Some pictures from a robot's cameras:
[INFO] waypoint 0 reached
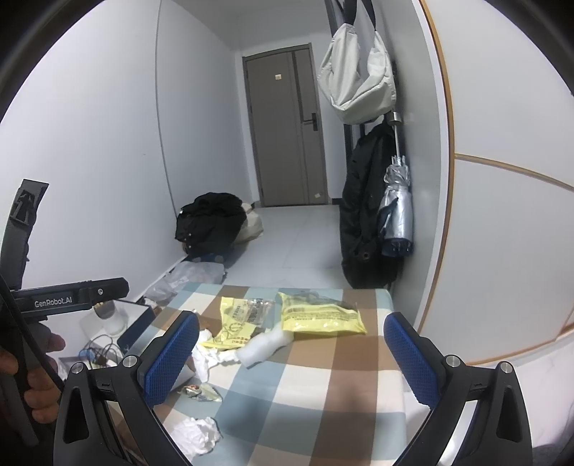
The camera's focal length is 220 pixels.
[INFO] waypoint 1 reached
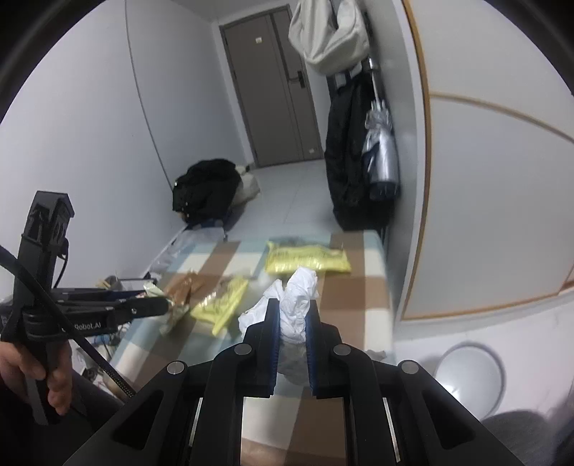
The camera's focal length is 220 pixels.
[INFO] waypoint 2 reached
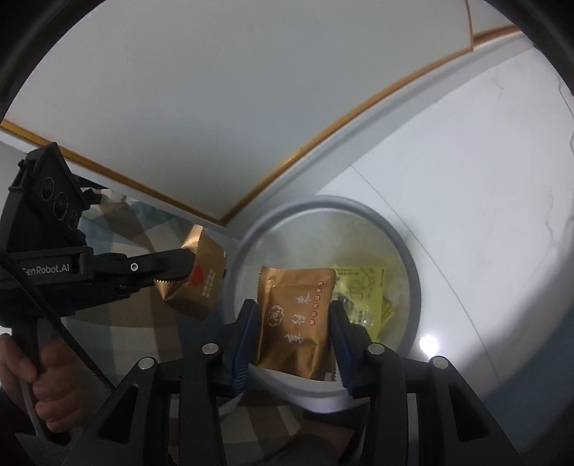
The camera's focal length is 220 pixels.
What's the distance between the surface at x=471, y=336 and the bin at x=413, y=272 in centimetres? It comes to 27.6 centimeters.
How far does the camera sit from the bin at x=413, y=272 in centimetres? Looks like 16.6 centimeters.
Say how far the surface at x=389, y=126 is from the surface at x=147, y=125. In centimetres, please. Approximately 45.9 centimeters.
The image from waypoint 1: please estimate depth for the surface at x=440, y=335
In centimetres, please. 59.4 centimeters, roughly.
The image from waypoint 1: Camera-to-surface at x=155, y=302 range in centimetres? About 16.6 centimeters.
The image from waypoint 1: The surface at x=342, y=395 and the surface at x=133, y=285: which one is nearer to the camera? Pretty sure it's the surface at x=342, y=395.
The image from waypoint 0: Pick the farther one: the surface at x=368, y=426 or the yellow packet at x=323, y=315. the yellow packet at x=323, y=315
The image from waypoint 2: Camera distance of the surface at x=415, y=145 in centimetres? Depth: 39.3 centimeters.
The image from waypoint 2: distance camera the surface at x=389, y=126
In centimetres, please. 40.2 centimeters or so.
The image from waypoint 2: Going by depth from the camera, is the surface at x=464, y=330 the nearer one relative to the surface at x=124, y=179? No.
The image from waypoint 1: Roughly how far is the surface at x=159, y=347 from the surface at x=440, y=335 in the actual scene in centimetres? The distance is about 79.7 centimeters.
